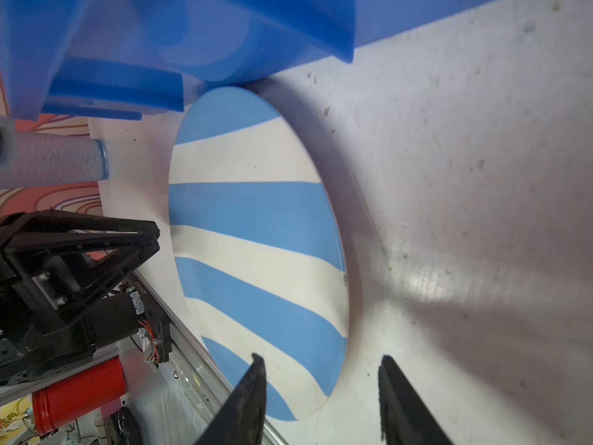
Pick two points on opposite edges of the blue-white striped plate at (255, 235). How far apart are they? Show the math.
Real span ≈ 18.5 cm
Edges: (221, 88), (295, 419)
Apparent span = sqrt((295 - 221)^2 + (419 - 88)^2) = 339 px
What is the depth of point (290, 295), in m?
0.145
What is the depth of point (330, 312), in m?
0.125
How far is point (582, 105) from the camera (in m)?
0.066
